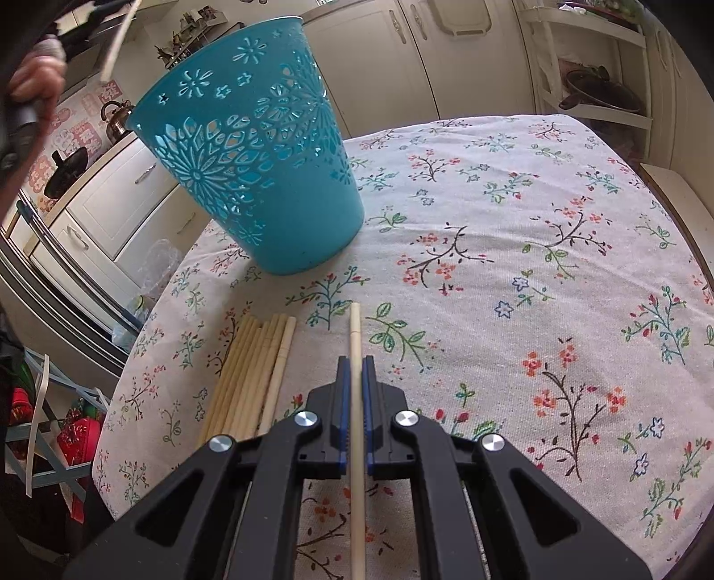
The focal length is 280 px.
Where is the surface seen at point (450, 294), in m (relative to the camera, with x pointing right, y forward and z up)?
(0.049, 0.139, 0.002)

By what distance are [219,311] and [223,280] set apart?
0.04 meters

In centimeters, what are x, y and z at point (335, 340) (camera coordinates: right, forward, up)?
(-1.2, 14.8, -2.3)

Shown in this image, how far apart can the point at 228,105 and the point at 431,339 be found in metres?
0.15

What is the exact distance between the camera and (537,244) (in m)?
0.13

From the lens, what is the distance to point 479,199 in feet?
0.57

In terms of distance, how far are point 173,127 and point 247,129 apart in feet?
0.14

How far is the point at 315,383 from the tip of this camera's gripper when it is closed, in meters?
0.03

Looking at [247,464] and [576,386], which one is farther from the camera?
[576,386]

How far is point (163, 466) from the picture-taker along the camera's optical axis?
0.420ft

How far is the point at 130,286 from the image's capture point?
85.0 cm

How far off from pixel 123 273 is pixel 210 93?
1.15 metres

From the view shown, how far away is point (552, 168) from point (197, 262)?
36.9 cm

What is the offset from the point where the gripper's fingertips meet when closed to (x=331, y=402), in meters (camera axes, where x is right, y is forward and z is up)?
(-0.010, -0.040, 0.001)

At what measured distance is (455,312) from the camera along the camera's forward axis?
131 mm

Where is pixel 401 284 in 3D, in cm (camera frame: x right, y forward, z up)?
(2.5, 15.5, 0.8)

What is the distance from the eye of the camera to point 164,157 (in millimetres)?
114

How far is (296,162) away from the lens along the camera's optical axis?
13.7cm

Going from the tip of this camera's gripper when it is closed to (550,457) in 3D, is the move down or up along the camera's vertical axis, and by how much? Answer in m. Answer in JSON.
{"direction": "down", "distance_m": 0.025}

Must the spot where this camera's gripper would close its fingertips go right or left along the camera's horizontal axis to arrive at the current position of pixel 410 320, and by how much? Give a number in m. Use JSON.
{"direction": "right", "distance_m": 0.026}

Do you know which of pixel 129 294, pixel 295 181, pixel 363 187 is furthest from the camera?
pixel 129 294

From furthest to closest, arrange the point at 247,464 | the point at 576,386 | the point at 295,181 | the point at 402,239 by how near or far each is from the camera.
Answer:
the point at 402,239, the point at 295,181, the point at 576,386, the point at 247,464

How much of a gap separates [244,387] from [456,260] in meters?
0.15

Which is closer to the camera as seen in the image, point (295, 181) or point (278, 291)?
point (295, 181)

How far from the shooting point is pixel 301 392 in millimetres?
135

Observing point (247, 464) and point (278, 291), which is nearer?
point (247, 464)

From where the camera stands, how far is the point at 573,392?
8.3 cm
